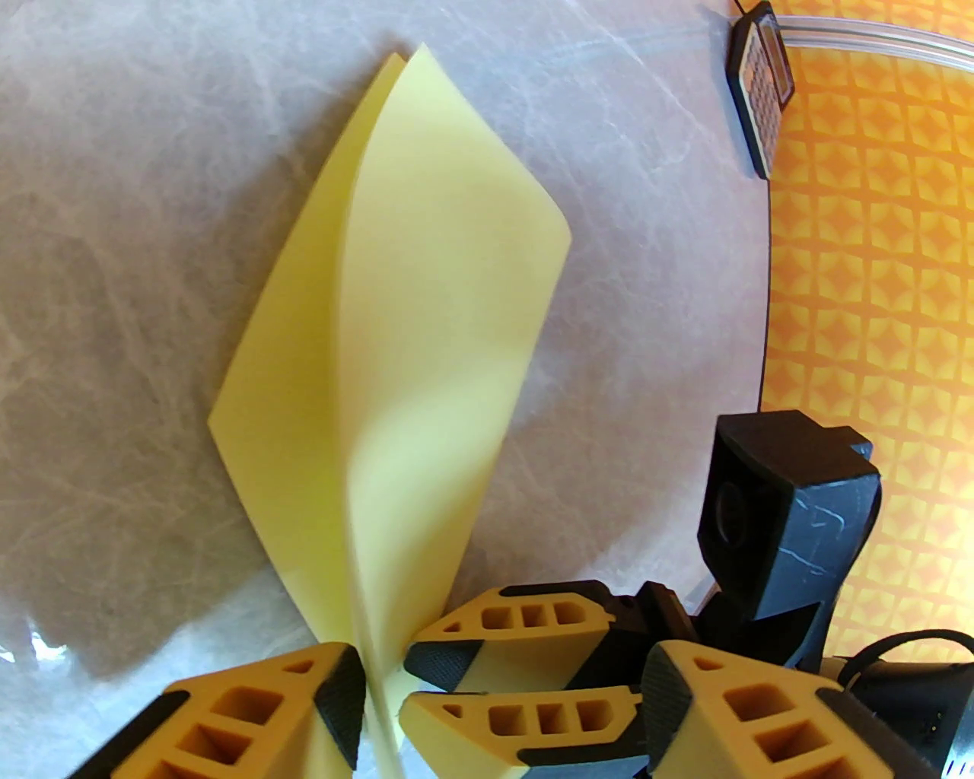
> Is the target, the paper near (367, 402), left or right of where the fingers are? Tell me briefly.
The paper near (367, 402) is positioned to the gripper's left.
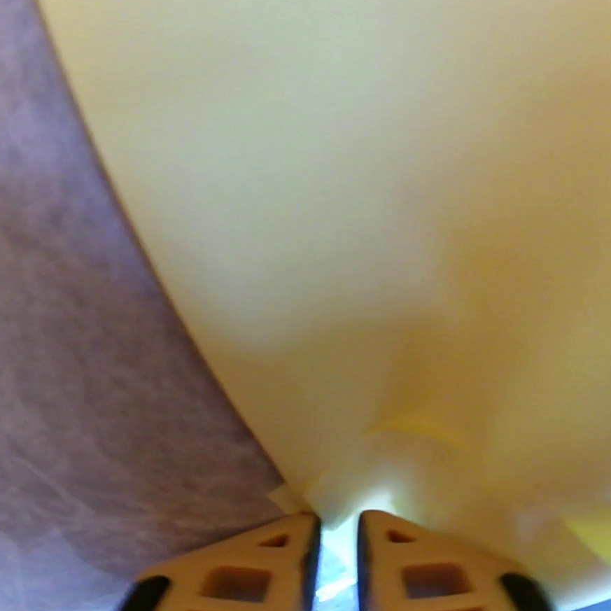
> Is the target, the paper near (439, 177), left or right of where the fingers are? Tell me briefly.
The paper near (439, 177) is positioned to the gripper's right.
